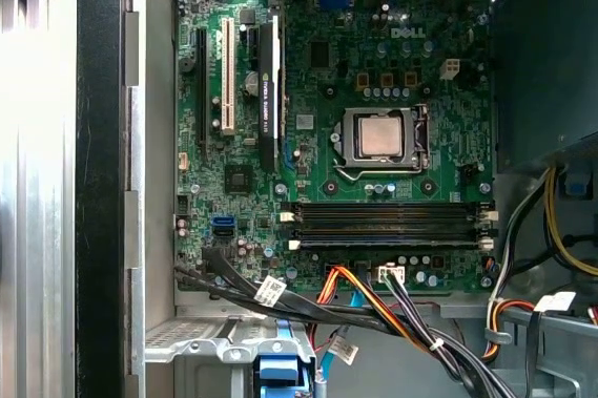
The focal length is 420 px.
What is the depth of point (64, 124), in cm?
34.2
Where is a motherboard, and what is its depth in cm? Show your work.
Pixel: (335, 118)
Opposite edges: (178, 147), (492, 147)
Size in the image = 492 − 178 = 314 px
Physical size ≈ 24.3 cm
Depth = focal length × physical size / size in the image = 420 × 24.3 / 314 = 32.5 cm
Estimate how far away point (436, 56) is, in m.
0.32
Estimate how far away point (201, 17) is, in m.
0.32
